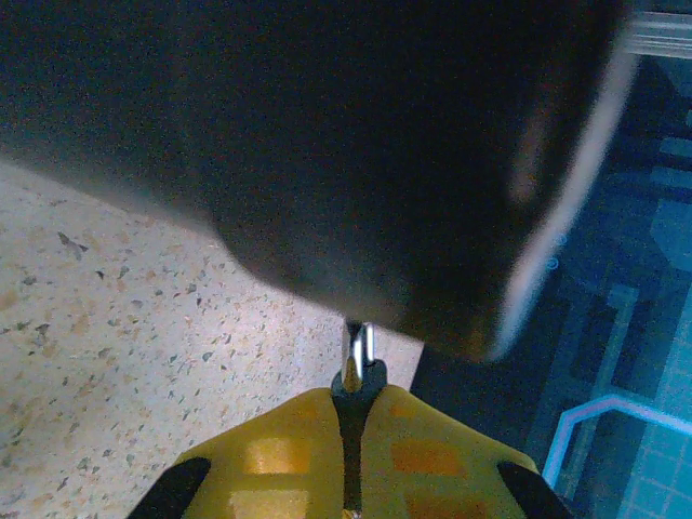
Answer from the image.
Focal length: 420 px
So which is further, point x=506, y=411 or point x=390, y=409? point x=506, y=411
I want to know how far point x=649, y=280 is from the camera. [meters] Number only. 0.563
Who's closer to the camera, point x=496, y=437 or point x=413, y=441? point x=413, y=441
Point x=51, y=336 — depth, in meters? Number only. 0.080
Looking at this photo, what's the depth of point x=377, y=438, in meters? Number only. 0.068
